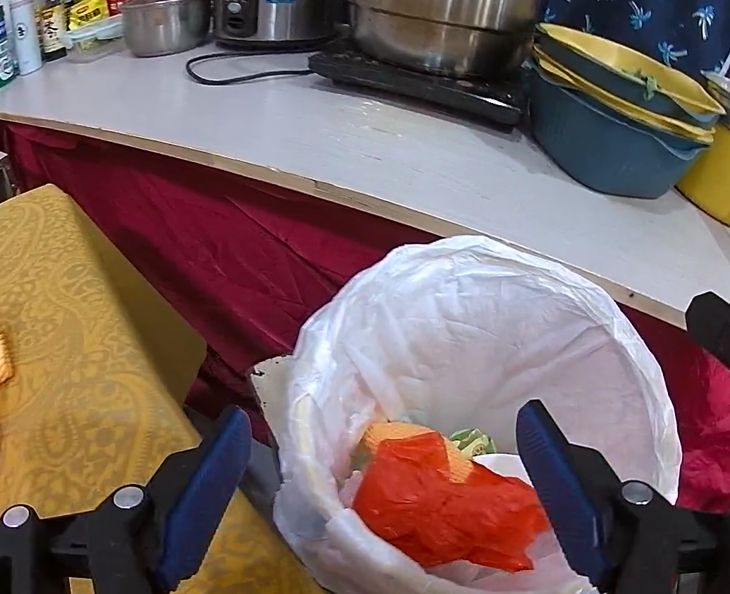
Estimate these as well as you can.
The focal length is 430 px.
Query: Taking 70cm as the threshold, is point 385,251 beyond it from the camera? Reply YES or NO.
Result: NO.
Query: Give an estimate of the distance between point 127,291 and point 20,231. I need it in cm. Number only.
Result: 18.9
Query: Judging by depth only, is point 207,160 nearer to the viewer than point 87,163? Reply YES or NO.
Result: YES.
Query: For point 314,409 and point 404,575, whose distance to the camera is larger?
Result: point 314,409
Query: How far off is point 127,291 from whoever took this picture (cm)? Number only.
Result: 50.7
